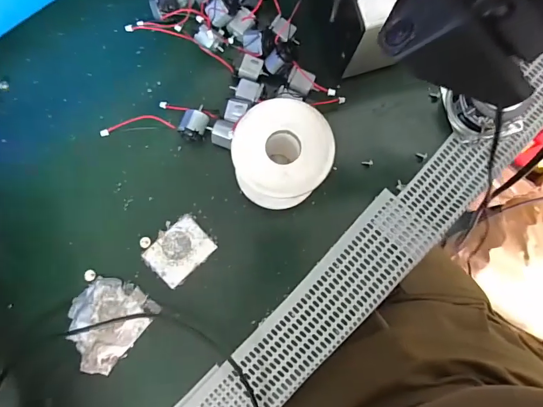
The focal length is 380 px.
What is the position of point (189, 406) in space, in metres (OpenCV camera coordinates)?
(-0.059, 0.145, 0.280)

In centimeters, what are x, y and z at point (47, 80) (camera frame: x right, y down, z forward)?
(-18.1, -9.9, 30.0)

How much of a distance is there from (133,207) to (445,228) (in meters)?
0.240

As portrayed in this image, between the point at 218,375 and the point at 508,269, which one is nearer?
the point at 218,375

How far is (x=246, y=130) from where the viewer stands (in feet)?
0.789

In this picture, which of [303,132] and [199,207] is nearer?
[303,132]

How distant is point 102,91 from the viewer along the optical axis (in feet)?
1.003

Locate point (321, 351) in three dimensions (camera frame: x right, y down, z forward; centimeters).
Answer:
(3.6, 10.8, 28.6)

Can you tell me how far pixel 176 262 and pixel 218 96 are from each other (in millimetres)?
135

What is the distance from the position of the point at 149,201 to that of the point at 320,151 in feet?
0.461

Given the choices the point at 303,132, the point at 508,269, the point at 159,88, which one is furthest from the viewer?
the point at 508,269

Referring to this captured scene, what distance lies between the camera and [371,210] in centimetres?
30.2

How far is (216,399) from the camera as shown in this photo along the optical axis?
0.280m

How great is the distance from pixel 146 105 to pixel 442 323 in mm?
318

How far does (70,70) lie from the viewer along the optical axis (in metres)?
0.303

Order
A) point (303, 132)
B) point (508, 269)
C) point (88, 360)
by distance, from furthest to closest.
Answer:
point (508, 269)
point (88, 360)
point (303, 132)

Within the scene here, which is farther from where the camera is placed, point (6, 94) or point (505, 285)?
point (505, 285)

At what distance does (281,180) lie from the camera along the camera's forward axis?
0.239m

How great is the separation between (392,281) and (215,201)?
0.481 feet

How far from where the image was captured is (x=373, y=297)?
29.3 cm

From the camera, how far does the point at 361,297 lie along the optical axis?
0.961 feet

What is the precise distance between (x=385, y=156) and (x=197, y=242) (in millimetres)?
169

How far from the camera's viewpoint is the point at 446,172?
30.8 cm
